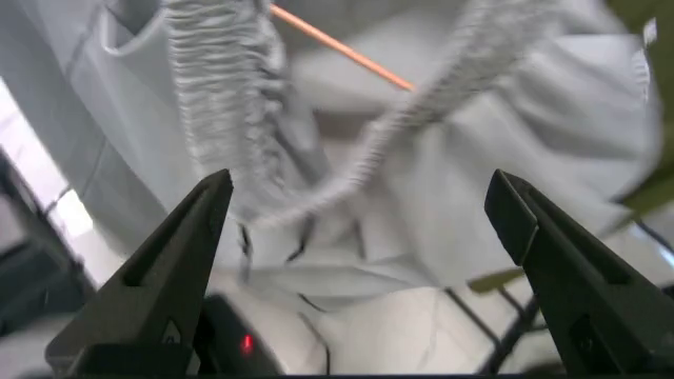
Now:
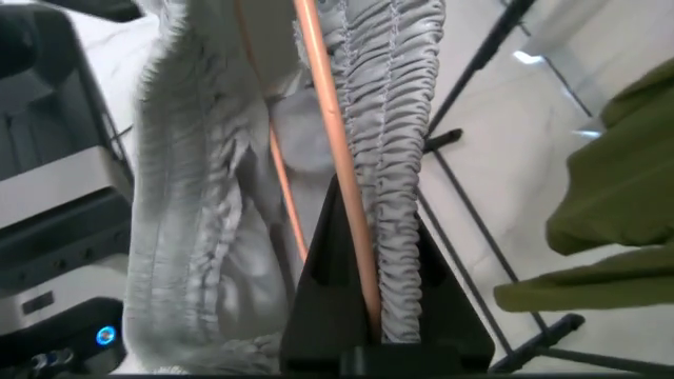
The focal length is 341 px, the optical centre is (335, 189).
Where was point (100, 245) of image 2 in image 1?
[21, 315]
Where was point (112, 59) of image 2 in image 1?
[15, 142]
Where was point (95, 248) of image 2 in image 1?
[14, 321]
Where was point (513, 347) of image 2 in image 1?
[498, 336]
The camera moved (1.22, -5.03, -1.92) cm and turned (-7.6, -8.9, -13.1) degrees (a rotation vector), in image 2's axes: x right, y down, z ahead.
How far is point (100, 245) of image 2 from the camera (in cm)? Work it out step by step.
In image 1: (21, 315)
Lens distortion: too large to triangulate
Estimated depth ≈ 34.9 cm
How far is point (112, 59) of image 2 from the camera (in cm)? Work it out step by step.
In image 1: (15, 142)
Lens distortion: too large to triangulate
Estimated depth ≈ 118.1 cm
